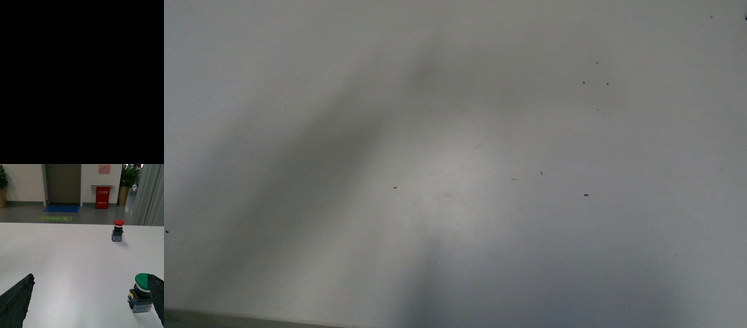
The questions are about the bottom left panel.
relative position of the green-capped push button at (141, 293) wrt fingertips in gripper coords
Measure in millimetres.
The three-part move needed to put the fingertips on the green-capped push button at (141, 293) is 105 mm right, 119 mm down and 89 mm forward.
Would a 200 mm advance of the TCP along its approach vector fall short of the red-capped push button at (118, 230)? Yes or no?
yes
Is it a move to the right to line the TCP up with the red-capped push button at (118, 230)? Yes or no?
yes
